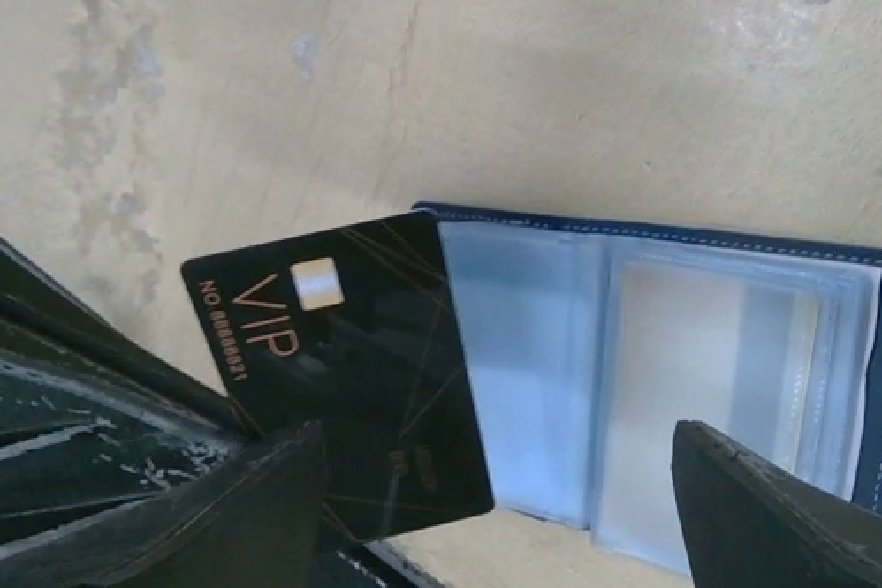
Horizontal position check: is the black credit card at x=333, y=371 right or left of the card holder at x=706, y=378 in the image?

Left

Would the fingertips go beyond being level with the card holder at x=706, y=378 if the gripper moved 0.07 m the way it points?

Yes

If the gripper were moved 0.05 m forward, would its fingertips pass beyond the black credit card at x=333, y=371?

Yes

